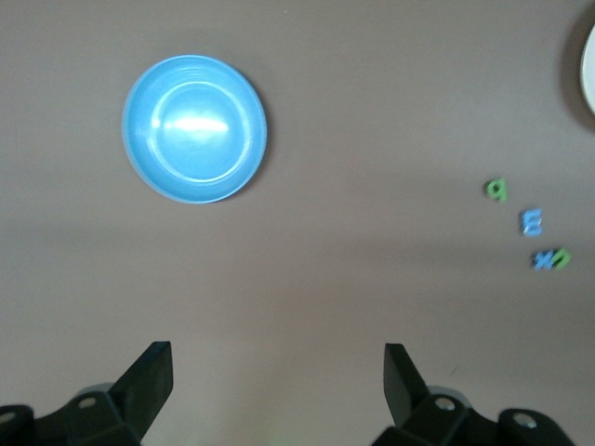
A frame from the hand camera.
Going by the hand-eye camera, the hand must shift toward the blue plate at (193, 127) up.
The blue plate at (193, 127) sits 510 millimeters from the camera.
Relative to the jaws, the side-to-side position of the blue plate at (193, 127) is 142 millimeters to the left.
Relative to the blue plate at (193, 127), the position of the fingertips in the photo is lower.
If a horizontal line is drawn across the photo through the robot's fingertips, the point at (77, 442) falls below it.
